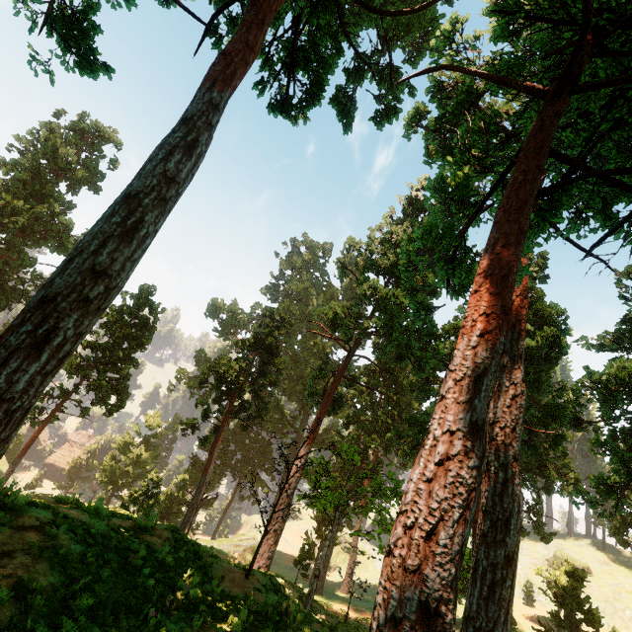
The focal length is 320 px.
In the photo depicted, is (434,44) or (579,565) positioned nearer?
(434,44)

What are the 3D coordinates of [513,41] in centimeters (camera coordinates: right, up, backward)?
(405, 564, -650)

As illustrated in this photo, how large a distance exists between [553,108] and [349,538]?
93028 millimetres

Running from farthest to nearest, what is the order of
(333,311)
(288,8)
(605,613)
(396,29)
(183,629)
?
(605,613) → (333,311) → (396,29) → (288,8) → (183,629)

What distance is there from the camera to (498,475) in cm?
908

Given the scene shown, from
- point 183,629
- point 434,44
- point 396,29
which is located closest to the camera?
point 183,629

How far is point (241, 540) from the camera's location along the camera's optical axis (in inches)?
1548

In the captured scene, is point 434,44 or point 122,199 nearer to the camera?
point 122,199

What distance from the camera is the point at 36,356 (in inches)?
206

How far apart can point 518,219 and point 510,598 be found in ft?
31.4

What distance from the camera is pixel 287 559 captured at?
59312 mm

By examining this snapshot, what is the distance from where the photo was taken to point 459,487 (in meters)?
2.61

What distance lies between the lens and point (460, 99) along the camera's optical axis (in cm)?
859

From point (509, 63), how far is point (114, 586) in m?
13.4

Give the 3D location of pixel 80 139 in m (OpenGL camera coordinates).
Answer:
(-31.72, 23.74, -42.56)

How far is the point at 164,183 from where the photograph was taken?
6.64 meters

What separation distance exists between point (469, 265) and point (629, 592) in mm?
83035

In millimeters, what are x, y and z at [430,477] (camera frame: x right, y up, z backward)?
(973, -1377, -2695)

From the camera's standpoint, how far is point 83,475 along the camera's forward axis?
7762cm

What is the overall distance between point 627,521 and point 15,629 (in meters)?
50.6

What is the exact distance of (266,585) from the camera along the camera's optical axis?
1256 centimetres

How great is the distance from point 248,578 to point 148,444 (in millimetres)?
46812

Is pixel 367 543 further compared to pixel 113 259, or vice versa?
pixel 367 543
